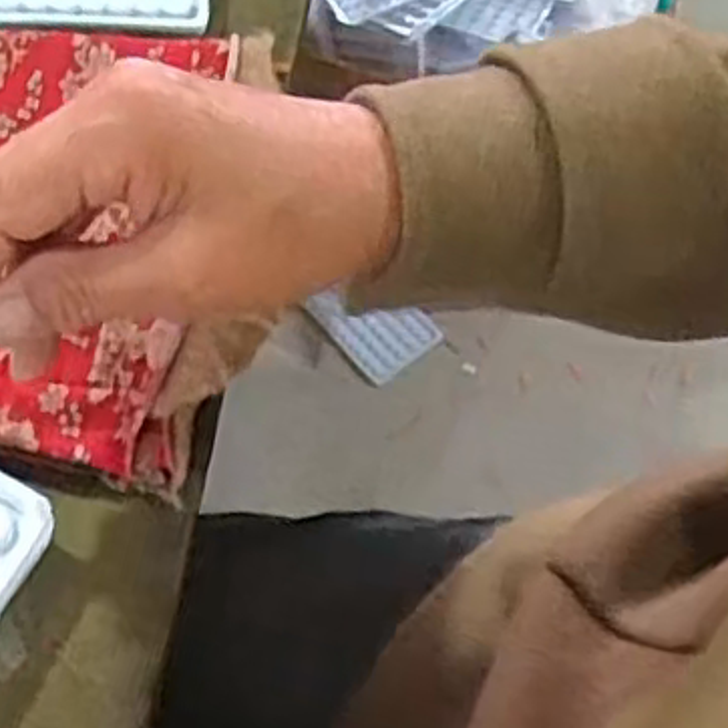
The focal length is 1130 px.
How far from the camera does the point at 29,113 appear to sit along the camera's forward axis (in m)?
0.40

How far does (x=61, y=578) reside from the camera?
35.1 cm

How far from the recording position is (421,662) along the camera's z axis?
50.2 cm

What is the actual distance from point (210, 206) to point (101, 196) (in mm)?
27

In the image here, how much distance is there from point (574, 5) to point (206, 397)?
0.71 metres

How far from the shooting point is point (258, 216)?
0.28 m

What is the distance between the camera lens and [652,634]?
16.63 inches

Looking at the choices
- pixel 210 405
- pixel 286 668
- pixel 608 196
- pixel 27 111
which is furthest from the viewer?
pixel 286 668

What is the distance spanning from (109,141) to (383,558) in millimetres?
343

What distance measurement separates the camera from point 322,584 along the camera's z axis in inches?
22.31

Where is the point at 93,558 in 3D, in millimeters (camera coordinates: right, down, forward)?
(-84, 59, 355)

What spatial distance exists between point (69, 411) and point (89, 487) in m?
0.03

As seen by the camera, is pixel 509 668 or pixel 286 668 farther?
pixel 286 668

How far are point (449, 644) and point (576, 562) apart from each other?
0.247 ft

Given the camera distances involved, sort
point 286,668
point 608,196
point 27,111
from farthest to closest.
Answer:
point 286,668 > point 27,111 > point 608,196

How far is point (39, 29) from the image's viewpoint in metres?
0.42

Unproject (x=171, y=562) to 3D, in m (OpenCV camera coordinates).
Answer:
(-0.060, 0.061, 0.359)

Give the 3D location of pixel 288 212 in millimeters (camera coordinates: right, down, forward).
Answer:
(-19, -38, 278)

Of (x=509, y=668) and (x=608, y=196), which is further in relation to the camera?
(x=509, y=668)

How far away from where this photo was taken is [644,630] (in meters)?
0.42

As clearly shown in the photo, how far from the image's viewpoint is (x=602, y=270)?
0.33 metres

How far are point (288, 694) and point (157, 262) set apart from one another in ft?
1.12
